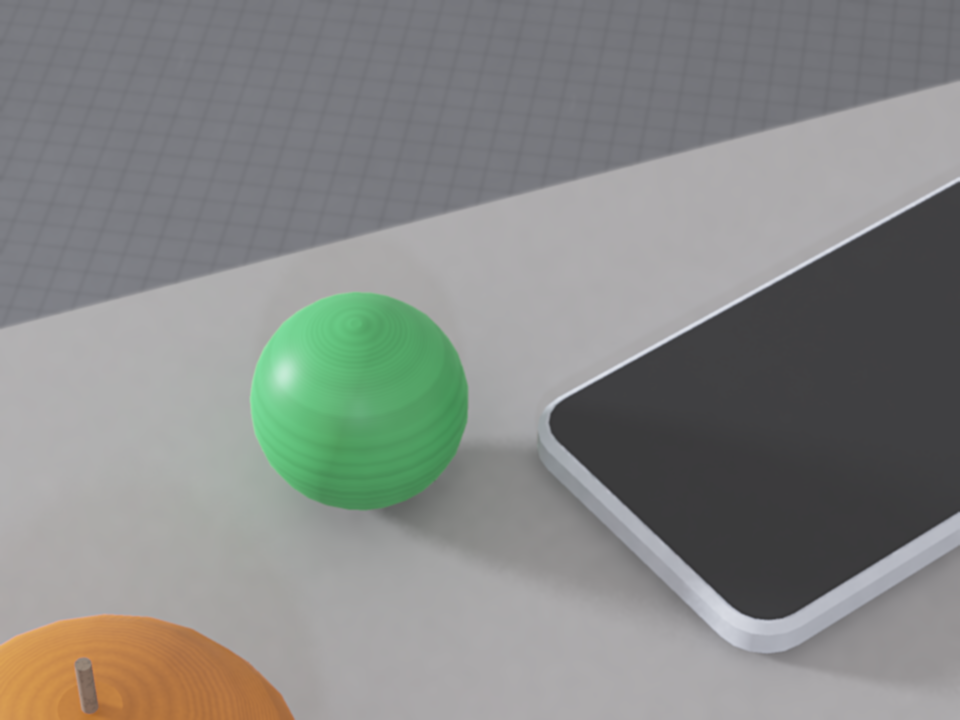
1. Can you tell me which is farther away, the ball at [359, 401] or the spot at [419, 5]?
spot at [419, 5]
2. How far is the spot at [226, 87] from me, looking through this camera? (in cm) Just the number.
224.9
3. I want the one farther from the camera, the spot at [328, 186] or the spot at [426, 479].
spot at [328, 186]
